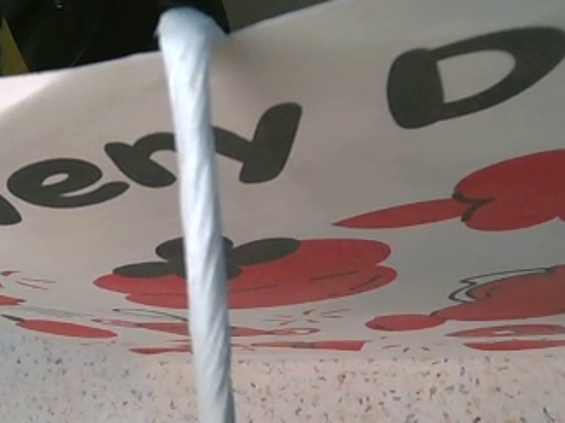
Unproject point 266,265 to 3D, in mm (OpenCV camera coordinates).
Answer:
(-3, 10, 126)

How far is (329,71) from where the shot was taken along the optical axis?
65 millimetres

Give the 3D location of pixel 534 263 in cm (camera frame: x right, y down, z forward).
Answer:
(4.9, 1.0, 14.1)

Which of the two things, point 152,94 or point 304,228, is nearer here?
point 152,94

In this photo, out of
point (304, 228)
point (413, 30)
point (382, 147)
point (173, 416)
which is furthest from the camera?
point (173, 416)

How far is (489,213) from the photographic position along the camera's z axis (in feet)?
0.354

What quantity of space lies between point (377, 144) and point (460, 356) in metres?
0.222

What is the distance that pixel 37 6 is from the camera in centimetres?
17.7

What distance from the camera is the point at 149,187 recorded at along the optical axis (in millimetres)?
86

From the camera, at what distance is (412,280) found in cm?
14.7

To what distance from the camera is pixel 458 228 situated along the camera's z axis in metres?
0.114

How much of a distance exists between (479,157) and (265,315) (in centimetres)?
10.1

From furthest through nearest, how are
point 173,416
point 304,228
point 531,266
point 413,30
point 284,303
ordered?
point 173,416
point 284,303
point 531,266
point 304,228
point 413,30

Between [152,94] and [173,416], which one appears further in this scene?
[173,416]

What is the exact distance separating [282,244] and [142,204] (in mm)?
29

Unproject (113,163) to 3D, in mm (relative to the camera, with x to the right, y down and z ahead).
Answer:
(-20, -6, 79)

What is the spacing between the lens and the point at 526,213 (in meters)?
0.110

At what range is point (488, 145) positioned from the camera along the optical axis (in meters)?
0.084

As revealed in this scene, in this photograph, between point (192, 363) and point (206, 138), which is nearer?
point (206, 138)

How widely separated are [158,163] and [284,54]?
25mm

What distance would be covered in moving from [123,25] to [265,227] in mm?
90

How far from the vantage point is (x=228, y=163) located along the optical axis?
0.080 m

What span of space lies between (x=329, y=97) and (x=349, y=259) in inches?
2.46
